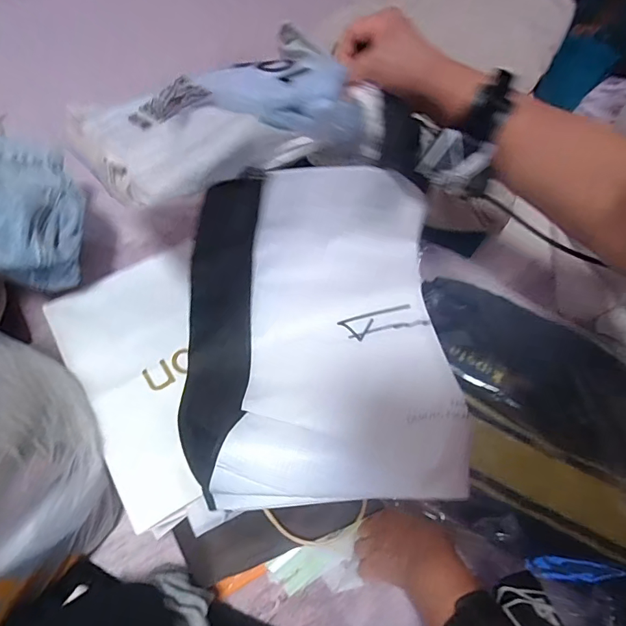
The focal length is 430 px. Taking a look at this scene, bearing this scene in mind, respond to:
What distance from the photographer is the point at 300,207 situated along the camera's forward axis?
1.374 ft

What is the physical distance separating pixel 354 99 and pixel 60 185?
14.86 inches

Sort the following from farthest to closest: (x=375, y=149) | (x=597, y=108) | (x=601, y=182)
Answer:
(x=597, y=108) > (x=375, y=149) > (x=601, y=182)

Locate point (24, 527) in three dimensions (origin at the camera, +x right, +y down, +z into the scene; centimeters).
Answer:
(-22.8, 17.1, 33.6)

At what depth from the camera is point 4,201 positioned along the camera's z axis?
1.514 ft

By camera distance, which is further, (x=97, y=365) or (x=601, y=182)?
(x=97, y=365)

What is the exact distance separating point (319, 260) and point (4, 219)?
1.043 ft

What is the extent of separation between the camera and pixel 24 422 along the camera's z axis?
1.095ft

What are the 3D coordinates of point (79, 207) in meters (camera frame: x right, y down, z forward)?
(-0.283, -0.126, 0.543)

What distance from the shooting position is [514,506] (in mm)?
397

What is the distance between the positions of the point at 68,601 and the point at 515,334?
1.629ft

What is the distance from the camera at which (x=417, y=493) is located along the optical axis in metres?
0.33

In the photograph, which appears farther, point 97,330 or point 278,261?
point 97,330

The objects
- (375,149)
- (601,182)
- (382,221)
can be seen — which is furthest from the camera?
(382,221)

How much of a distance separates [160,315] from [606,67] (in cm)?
79.2

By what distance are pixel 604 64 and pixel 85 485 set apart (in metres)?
0.94

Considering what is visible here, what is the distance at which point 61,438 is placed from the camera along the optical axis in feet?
1.21

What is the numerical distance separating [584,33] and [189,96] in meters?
0.69

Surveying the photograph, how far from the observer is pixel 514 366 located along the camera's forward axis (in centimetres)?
43.5

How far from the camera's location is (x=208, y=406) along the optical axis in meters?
0.40

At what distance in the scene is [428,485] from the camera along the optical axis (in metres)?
0.33

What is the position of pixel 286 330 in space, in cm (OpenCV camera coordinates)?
(-2.8, 2.0, 46.4)
